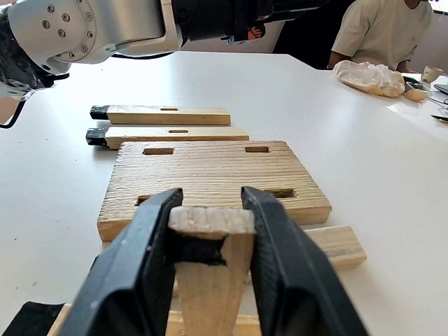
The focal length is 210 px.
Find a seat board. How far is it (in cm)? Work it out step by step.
Position in the image: (209, 172)
Edges: (106, 192), (309, 175)
Size in the image = sqrt((309 - 106)^2 + (192 - 175)^2) = 204 px
Physical size ≈ 20.1 cm
Distance = focal length * physical size / size in the image = 210 * 20.1 / 204 = 20.7 cm
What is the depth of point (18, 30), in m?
0.167
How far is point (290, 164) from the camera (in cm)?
23.7
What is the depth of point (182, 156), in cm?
23.1
